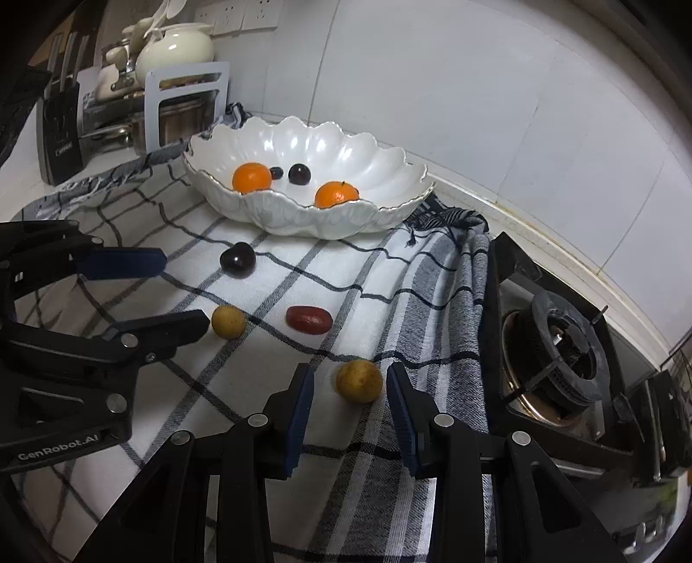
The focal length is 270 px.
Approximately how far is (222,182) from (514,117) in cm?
40.4

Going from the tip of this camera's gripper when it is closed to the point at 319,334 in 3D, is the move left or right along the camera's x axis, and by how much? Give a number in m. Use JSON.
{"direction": "left", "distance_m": 0.022}

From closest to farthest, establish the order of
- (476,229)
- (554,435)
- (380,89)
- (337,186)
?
(554,435), (337,186), (476,229), (380,89)

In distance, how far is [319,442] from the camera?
13.3 centimetres

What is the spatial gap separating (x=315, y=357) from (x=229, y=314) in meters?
0.06

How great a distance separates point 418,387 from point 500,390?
0.05 m

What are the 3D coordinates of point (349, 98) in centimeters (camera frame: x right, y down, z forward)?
(-0.1, -31.8, 34.0)

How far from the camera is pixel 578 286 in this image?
352mm

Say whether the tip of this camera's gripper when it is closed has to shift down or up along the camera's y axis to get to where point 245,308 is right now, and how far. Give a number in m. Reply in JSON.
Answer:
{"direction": "up", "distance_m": 0.029}

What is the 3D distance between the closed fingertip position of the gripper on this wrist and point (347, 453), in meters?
0.04

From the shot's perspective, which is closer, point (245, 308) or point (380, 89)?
point (245, 308)

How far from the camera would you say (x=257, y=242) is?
234mm

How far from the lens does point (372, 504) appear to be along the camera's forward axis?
10.6 cm

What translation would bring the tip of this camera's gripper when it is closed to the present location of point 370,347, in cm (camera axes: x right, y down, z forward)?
(1.3, -0.1, 5.5)

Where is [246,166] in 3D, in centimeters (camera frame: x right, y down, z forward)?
(-11.3, -14.3, 24.9)

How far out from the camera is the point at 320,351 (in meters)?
0.17

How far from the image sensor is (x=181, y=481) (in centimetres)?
4.6

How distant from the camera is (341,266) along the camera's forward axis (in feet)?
0.78

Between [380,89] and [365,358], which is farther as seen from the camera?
[380,89]

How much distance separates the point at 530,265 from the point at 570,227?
236mm

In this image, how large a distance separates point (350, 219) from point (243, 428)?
0.537 feet

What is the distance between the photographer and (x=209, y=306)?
0.17 meters

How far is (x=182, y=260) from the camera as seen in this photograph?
197 millimetres

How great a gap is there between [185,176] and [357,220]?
0.28 m

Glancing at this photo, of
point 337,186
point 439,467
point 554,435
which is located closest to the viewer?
point 439,467

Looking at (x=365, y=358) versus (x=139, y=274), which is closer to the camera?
(x=139, y=274)

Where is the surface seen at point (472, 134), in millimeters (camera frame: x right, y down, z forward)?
(179, -240, 310)
